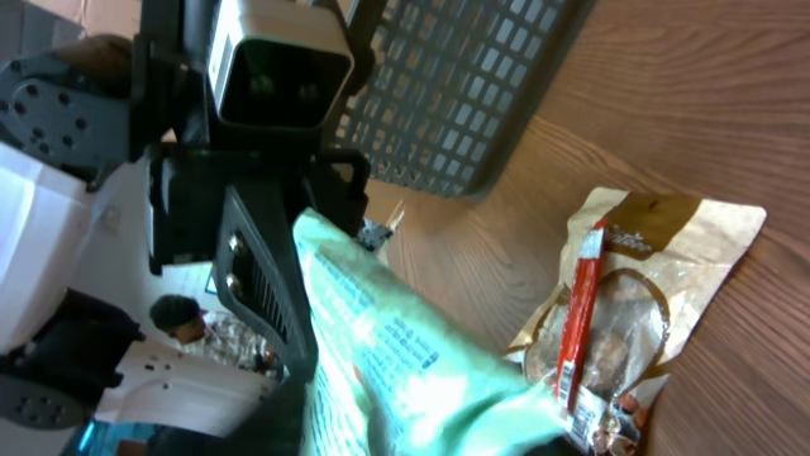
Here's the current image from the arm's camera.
**Up or down in my own frame, to aim at the barcode located at <566, 379>?**
down

**In image terms, is the snack bag located at <679, 238> left of the end effector?**
no

**Checking alignment with the barcode located at <566, 379>: does the arm go left or right?**
right

